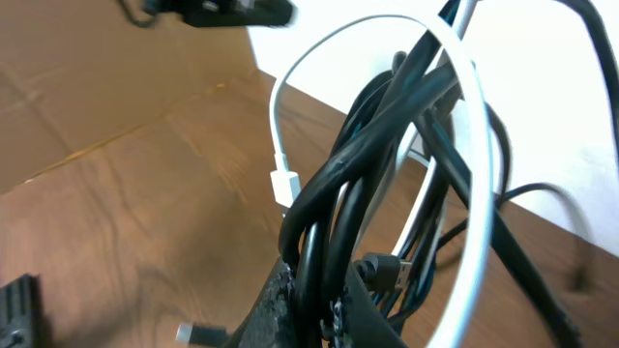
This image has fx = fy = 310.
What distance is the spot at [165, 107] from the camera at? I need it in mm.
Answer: Seen from the camera, the spot at [165, 107] lies at a depth of 961 millimeters.
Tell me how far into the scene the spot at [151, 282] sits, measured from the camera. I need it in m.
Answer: The spot at [151, 282] sits 0.548 meters from the camera.
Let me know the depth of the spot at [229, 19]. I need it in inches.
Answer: The distance between the lens and the spot at [229, 19] is 10.3 inches.
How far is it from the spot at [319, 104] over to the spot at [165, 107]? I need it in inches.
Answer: The real-world distance between the spot at [319, 104] and the spot at [165, 107] is approximately 18.8 inches.
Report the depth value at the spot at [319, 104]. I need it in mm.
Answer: In this image, the depth of the spot at [319, 104] is roughly 867 millimeters.
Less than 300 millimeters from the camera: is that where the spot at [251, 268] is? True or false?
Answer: false
